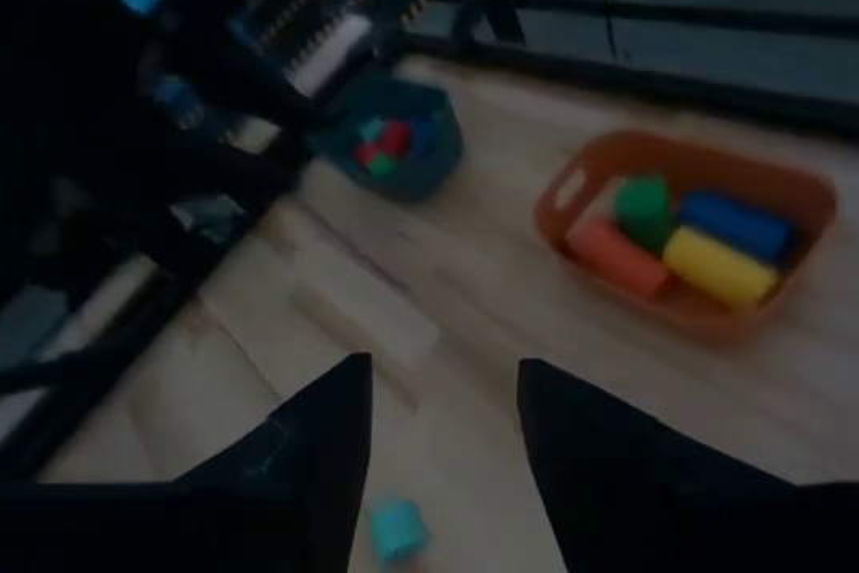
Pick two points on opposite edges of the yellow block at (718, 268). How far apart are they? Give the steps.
True size ≈ 2.8 cm
Edge pixels: (708, 291), (729, 248)
Size in the image = √((729 - 708)² + (291 - 248)²) = 48 px
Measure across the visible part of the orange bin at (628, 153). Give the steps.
True size ≈ 15.2 cm
Edge pixels: (566, 165), (796, 274)
Size in the image = √((796 - 566)² + (274 - 165)²) = 255 px
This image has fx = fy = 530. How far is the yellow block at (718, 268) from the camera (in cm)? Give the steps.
Distance = focal length × true size / size in the image = 530 × 2.8 / 48 = 30.9 cm
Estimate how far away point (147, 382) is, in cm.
57.0
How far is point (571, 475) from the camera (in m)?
0.080
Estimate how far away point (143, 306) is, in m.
0.612
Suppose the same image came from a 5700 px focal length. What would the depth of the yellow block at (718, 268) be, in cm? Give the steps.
Distance = focal length × true size / size in the image = 5700 × 2.8 / 48 = 332.5 cm
